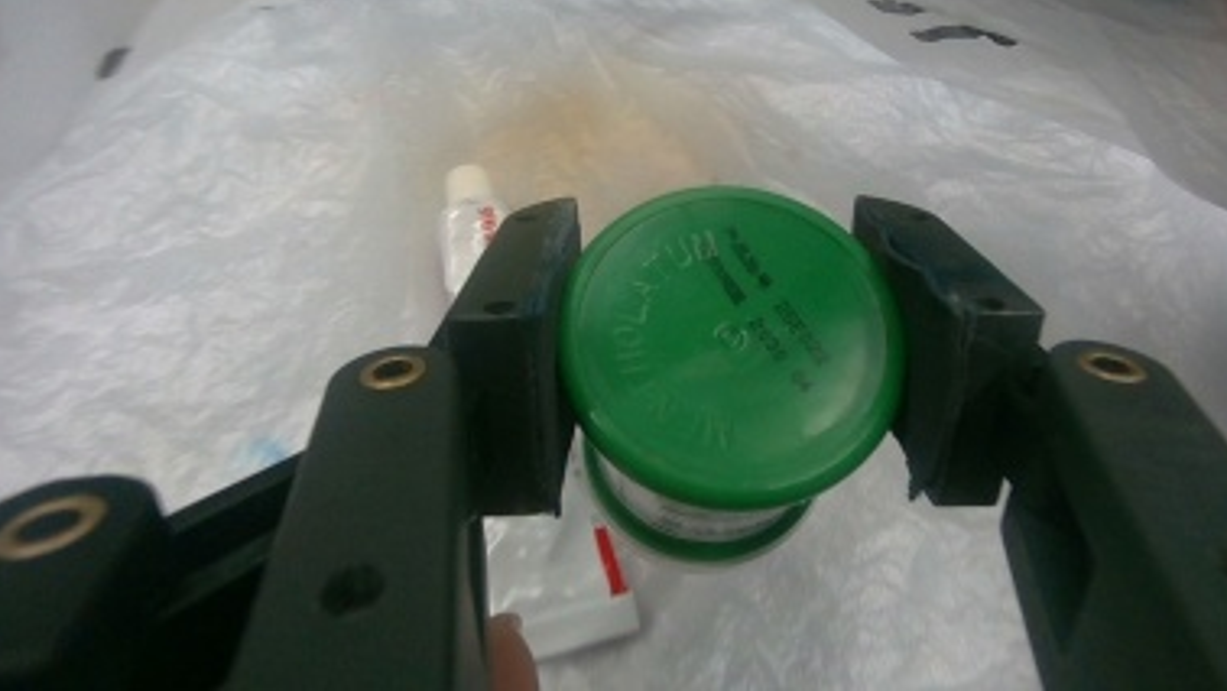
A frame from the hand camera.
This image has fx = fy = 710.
The green lid at x=731, y=342 is roughly 3.6cm across.
Of the white bottle at x=475, y=212 and the green lid at x=731, y=342, the one nearer the lens is the green lid.
